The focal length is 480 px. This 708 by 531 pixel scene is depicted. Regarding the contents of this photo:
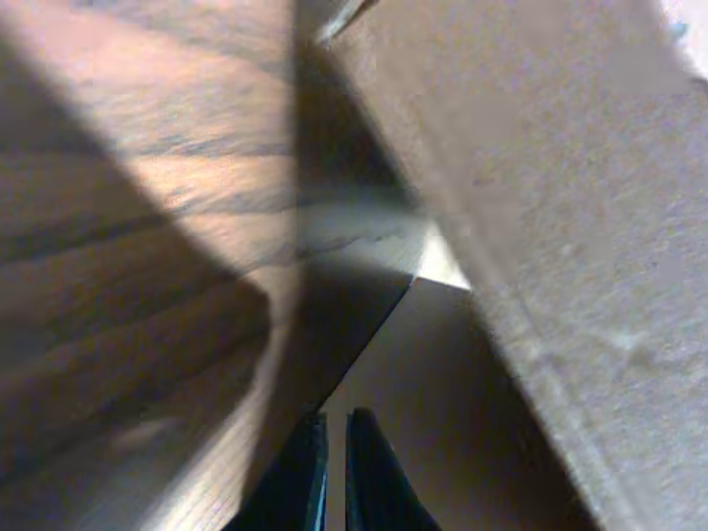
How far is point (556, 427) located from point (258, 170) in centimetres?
7.3

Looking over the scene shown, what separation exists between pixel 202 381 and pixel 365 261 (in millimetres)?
99

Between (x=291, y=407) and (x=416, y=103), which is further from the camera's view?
(x=291, y=407)

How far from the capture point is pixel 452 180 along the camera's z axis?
85mm

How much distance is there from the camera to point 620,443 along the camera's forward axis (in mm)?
90

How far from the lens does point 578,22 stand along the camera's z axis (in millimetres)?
73

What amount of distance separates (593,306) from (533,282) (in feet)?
0.035

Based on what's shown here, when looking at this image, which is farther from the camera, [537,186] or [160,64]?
[537,186]

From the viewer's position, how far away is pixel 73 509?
0.059 m

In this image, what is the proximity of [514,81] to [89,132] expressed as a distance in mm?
63

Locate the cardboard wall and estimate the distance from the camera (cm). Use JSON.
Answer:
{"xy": [595, 221], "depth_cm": 8.1}

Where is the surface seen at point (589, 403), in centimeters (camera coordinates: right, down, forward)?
(4.3, 2.5, 8.9)

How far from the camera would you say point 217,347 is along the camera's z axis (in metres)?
0.086

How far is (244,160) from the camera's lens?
78mm

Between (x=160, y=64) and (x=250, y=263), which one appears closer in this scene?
(x=160, y=64)

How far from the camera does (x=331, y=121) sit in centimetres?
11.0

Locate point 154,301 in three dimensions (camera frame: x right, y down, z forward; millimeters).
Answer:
(-28, 5, 65)

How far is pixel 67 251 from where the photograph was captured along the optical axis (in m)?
0.049
